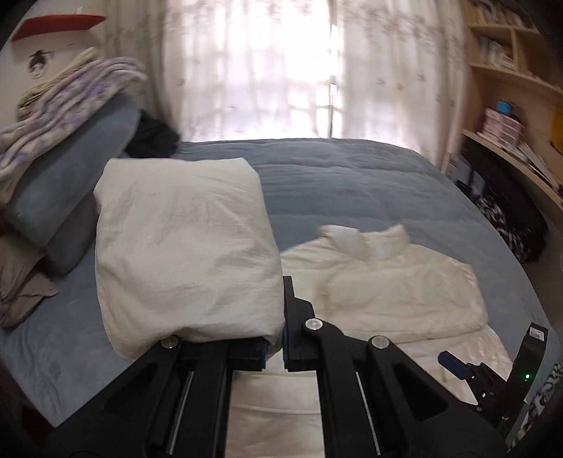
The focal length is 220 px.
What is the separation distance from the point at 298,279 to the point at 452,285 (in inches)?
16.25

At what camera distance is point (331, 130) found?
145.9 centimetres

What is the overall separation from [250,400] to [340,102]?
1.657 meters

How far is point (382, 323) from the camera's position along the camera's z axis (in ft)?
1.217

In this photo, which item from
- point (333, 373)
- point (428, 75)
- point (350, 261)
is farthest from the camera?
point (428, 75)

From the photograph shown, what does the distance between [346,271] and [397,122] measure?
1504 millimetres

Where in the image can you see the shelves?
[510, 88]

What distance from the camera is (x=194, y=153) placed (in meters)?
1.140

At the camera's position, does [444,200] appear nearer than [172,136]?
Yes

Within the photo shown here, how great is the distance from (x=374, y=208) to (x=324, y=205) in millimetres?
184

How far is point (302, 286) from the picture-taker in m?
0.457

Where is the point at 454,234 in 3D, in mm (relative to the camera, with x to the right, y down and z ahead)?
(650, 26, 605)

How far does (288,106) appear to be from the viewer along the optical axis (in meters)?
1.369

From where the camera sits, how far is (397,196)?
0.781 meters

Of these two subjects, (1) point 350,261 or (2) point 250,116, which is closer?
(1) point 350,261

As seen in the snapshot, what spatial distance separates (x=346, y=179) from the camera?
2.858 ft

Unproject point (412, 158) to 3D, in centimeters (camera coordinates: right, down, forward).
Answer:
(85.7, -43.7, 114.4)

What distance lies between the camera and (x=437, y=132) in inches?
54.20

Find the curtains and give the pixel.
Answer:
[282,70]
